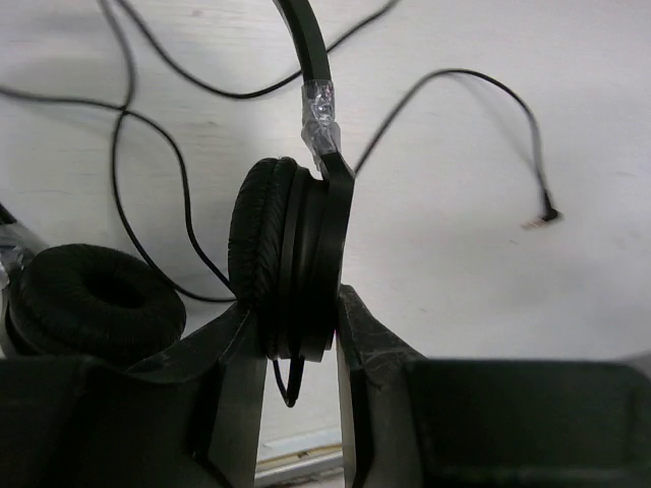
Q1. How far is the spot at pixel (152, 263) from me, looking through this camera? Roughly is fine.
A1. about 21cm

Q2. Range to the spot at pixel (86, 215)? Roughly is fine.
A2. about 19cm

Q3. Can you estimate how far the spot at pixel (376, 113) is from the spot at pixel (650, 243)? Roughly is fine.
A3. about 25cm

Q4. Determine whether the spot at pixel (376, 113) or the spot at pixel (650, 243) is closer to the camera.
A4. the spot at pixel (376, 113)

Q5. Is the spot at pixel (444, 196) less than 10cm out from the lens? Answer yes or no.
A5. no

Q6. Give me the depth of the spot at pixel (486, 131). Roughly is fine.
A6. about 25cm

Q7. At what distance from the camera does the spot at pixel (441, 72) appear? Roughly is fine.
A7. about 24cm

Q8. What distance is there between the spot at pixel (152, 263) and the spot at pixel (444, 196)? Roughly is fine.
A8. about 18cm

